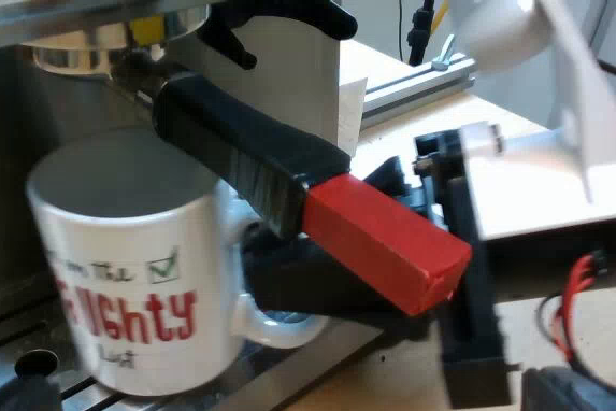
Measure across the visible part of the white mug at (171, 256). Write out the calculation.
Physical size ~ 11.9 cm
Endpoints: (121, 129), (218, 374)
Size in the image = sqrt((218 - 121)**2 + (374 - 129)**2) = 264 px
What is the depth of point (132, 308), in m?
0.259
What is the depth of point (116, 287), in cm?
25.2
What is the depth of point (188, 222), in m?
0.243
